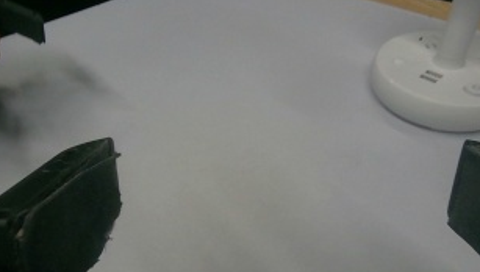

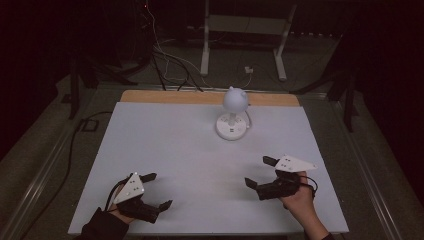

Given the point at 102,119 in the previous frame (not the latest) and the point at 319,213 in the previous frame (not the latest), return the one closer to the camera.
The point at 319,213 in the previous frame (not the latest), by the look of it.

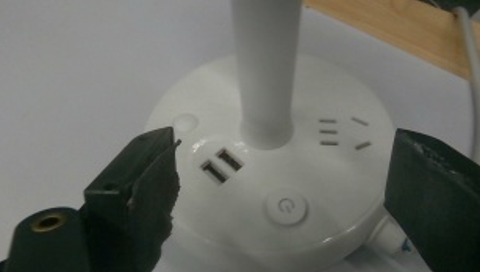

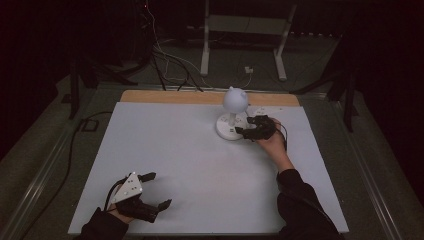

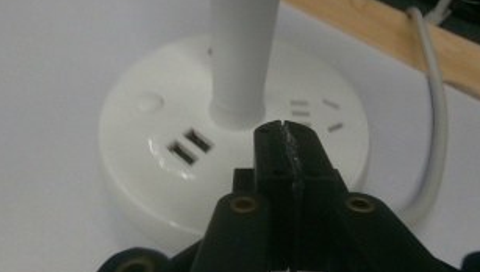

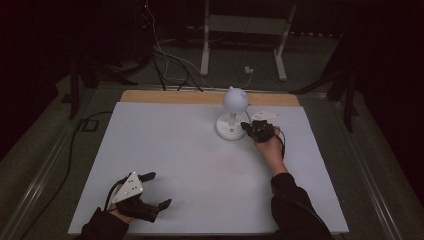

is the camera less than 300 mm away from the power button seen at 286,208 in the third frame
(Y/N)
Y

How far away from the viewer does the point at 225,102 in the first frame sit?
Estimated at 317 mm.

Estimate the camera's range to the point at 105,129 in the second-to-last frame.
It's about 138 mm away.

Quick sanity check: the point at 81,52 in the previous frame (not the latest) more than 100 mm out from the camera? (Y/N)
Y

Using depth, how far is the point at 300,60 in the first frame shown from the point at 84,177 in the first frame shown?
It's about 311 mm.

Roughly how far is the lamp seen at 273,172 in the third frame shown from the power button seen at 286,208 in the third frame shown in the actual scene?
Around 17 mm.

